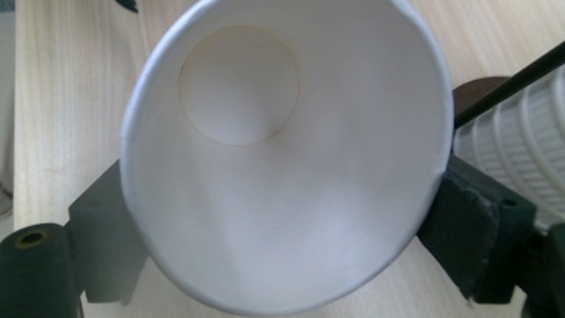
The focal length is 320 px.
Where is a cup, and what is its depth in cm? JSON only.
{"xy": [287, 142], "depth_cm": 15.1}
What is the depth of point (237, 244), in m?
0.09
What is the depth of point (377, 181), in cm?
9.5
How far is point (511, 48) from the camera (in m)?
0.21
